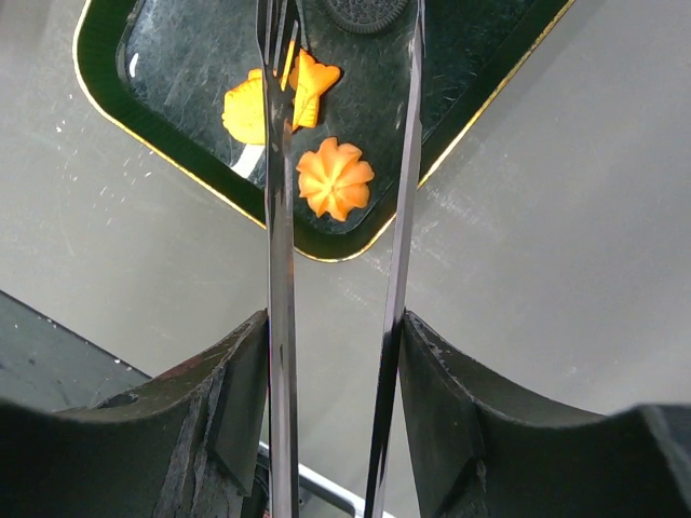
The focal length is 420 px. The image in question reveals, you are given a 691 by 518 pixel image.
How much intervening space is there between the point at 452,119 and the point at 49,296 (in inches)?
11.58

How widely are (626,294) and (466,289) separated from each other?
0.096m

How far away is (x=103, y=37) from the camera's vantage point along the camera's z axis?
214 millimetres

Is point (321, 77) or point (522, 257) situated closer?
point (321, 77)

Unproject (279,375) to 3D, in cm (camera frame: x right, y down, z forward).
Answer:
(-2.0, 3.5, 13.1)

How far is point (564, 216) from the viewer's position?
240 mm

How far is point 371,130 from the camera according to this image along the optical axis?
0.228 m

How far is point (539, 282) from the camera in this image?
25.7 centimetres

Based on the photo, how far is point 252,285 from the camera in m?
0.278

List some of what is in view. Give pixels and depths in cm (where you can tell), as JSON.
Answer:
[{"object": "orange leaf-shaped cookie", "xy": [309, 86], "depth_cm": 20.9}, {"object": "black round cookie", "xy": [362, 11]}, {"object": "orange flower-shaped cookie", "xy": [335, 178], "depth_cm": 22.7}]

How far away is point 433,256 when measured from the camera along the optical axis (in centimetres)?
25.8

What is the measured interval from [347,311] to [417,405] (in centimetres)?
17.0

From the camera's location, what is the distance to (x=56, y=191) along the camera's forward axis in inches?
10.43

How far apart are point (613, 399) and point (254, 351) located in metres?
0.278

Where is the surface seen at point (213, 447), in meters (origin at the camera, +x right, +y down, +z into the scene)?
(-0.025, 0.034, 0.078)

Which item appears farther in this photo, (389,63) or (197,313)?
(197,313)

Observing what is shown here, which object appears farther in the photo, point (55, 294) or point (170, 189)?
point (55, 294)

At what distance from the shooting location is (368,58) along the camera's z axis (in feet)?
0.704
